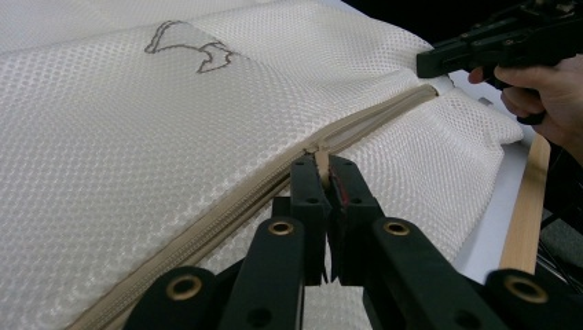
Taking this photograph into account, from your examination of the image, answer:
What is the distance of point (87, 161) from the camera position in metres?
0.126

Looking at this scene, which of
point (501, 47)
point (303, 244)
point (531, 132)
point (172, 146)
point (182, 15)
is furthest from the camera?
point (531, 132)

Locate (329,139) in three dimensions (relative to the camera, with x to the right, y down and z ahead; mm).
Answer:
(18, -12, 140)

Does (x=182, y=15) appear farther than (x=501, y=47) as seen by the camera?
Yes

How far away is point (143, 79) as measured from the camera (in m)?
0.180

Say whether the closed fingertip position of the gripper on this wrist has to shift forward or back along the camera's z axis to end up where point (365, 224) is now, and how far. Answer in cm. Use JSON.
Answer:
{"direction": "back", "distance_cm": 3.7}

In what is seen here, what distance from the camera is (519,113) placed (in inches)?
11.21

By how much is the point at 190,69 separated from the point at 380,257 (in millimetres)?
167

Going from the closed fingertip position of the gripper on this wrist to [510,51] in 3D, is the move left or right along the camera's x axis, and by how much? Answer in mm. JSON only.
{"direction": "right", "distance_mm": 165}

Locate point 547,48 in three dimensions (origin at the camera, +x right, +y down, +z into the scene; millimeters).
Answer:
(200, -91, 231)

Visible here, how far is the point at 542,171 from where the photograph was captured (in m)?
0.368

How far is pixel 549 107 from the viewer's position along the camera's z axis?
26.4 centimetres

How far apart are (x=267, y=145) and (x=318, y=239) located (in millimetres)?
54

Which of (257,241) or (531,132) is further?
(531,132)

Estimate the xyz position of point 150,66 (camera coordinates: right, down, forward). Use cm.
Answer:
(-8.9, -6.2, 18.7)

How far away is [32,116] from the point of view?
144 millimetres

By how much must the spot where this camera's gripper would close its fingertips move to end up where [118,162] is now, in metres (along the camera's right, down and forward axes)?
(-0.083, -0.008, 0.012)

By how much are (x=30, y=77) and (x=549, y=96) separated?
37.3 cm

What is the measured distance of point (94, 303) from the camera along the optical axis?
0.259 feet

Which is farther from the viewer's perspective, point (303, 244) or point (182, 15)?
point (182, 15)

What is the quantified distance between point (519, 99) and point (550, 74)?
1.40 inches

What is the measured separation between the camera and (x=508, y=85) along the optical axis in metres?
0.272

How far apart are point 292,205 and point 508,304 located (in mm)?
48

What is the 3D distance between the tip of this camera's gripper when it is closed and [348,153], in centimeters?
4.9

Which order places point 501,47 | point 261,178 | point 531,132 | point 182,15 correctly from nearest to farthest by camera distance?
point 261,178 < point 501,47 < point 182,15 < point 531,132

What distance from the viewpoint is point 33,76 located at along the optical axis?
0.160 metres

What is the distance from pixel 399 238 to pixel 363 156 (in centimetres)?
9.7
